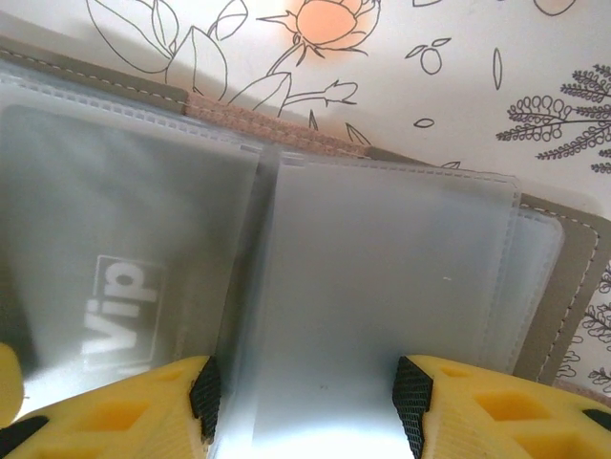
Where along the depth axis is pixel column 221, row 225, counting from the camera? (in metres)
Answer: Roughly 0.09 m from the viewpoint.
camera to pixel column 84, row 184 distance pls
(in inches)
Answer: Estimated at 3 in.
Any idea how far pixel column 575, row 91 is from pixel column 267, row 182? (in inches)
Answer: Around 3 in, point to point.
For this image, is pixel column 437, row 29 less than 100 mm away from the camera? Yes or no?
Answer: yes
